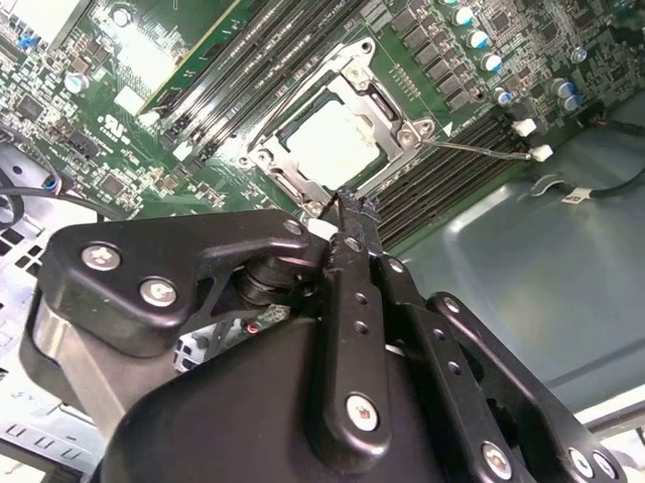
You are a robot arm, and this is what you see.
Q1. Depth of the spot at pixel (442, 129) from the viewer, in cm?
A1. 23.1

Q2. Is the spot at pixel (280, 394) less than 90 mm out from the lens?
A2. yes

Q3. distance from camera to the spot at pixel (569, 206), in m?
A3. 0.209

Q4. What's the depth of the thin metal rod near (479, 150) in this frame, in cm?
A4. 23.5

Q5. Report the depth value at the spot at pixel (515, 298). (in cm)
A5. 19.6

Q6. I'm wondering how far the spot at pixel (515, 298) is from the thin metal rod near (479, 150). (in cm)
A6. 9.0

